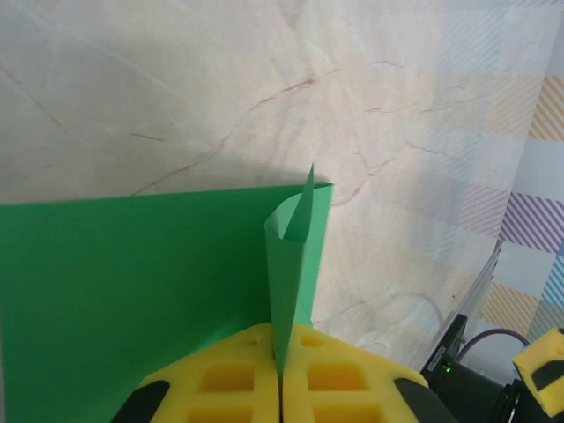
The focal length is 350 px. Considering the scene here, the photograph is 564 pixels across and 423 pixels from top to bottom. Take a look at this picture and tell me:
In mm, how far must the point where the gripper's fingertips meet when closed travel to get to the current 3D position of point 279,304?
25

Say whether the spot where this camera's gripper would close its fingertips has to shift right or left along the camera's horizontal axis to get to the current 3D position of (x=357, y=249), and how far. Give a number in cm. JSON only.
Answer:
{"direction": "right", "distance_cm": 3.5}

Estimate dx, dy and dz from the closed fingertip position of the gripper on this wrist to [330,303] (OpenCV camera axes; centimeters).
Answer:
(2.2, 0.4, 5.7)

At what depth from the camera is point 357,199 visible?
5.56 inches

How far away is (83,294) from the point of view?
67 millimetres

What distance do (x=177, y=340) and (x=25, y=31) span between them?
0.235 feet

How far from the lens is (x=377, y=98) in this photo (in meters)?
0.130

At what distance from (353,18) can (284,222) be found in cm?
6.6

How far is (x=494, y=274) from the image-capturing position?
622 millimetres

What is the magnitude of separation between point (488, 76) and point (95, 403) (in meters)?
0.282

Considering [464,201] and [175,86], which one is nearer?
[175,86]

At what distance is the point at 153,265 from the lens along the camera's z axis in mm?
77

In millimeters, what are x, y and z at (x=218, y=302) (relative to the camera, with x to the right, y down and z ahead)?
(-16, 25, 96)

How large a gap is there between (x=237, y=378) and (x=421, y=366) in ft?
1.117

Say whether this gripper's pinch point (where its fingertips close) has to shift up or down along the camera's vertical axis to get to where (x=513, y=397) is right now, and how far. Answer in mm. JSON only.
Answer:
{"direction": "down", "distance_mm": 147}

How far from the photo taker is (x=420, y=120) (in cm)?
16.8

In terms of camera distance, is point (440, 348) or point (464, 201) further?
point (440, 348)

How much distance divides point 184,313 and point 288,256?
0.033 metres

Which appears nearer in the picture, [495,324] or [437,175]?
[437,175]

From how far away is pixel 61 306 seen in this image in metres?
0.064

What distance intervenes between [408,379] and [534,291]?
0.679m

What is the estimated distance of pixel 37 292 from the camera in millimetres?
60

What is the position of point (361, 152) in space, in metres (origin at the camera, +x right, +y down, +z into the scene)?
(0.032, -0.023, 0.133)

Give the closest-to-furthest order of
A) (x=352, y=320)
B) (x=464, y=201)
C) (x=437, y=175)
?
1. (x=352, y=320)
2. (x=437, y=175)
3. (x=464, y=201)

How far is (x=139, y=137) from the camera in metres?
0.066

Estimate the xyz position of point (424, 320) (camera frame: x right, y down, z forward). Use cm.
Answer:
(12.9, 9.4, 30.1)

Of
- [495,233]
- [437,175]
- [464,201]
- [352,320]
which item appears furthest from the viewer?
[495,233]
